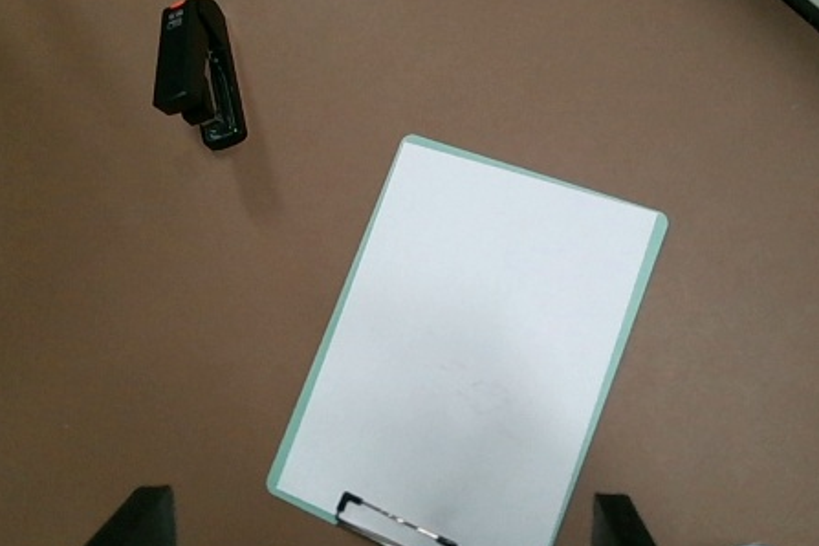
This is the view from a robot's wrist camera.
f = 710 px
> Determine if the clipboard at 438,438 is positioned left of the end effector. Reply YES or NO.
NO
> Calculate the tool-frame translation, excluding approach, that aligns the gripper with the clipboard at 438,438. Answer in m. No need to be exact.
0.02 right, 0.12 down
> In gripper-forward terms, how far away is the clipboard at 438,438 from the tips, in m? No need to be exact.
0.36
